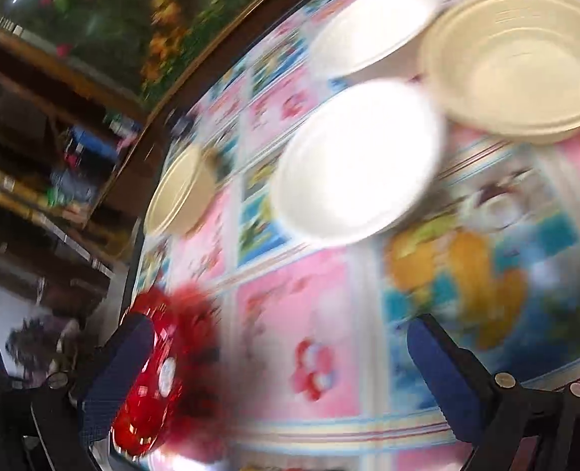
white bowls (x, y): (359, 161)
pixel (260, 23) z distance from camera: 108.4 cm
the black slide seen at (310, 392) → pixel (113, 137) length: not visible
